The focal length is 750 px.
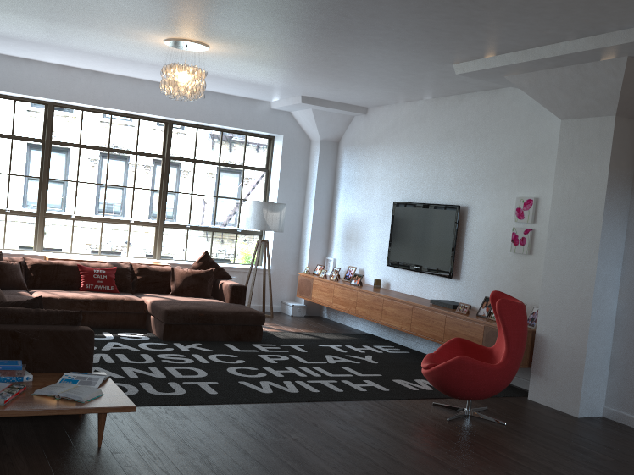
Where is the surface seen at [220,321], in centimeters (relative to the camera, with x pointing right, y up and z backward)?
(-103, -90, -806)

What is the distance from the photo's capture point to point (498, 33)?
5752mm

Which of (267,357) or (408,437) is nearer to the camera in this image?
(408,437)

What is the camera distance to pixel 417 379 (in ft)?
23.4

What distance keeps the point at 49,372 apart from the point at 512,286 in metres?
4.55

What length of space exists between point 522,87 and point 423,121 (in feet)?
7.84

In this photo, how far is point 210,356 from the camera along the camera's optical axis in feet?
23.8

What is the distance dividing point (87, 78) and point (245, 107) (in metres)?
2.14

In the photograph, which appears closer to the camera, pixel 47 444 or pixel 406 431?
pixel 47 444

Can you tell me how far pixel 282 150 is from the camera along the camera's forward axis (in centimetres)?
1085

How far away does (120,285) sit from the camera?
8859mm

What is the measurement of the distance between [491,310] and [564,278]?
3.46ft

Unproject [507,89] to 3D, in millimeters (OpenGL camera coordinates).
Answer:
(1976, 1539, -7828)

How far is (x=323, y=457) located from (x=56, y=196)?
256 inches

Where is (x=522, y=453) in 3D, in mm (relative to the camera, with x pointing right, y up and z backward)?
(1404, -1476, -5080)

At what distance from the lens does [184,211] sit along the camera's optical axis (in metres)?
10.6

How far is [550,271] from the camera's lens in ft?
21.9

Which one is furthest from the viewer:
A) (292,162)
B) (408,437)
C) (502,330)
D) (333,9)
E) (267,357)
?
(292,162)

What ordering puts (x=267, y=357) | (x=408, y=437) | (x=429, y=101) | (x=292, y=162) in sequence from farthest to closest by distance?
1. (x=292, y=162)
2. (x=429, y=101)
3. (x=267, y=357)
4. (x=408, y=437)

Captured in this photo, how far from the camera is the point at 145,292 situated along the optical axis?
9.03 m

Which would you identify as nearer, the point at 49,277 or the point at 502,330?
the point at 502,330

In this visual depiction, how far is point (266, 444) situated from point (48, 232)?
20.2 feet

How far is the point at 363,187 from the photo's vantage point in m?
10.2
